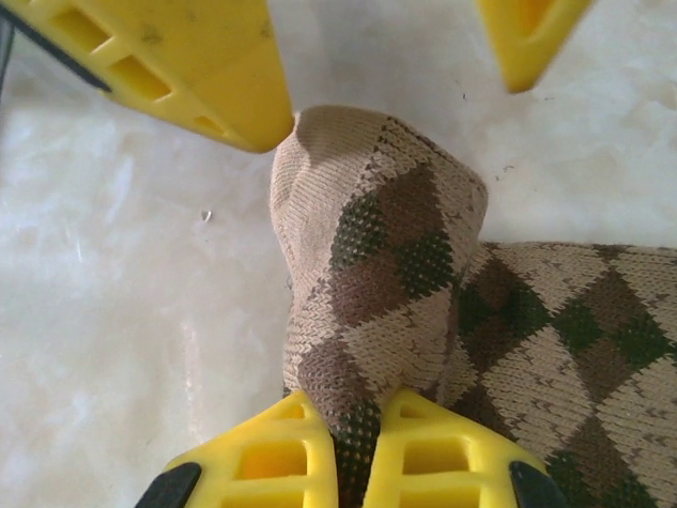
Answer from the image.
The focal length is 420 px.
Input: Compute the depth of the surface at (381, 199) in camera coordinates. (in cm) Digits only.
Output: 8
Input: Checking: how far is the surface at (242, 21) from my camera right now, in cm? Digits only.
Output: 9
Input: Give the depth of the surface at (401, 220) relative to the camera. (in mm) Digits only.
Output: 84
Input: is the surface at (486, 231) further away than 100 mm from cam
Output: Yes.
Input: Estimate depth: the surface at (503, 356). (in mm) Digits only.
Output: 107
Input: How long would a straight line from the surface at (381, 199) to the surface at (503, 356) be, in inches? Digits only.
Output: 2
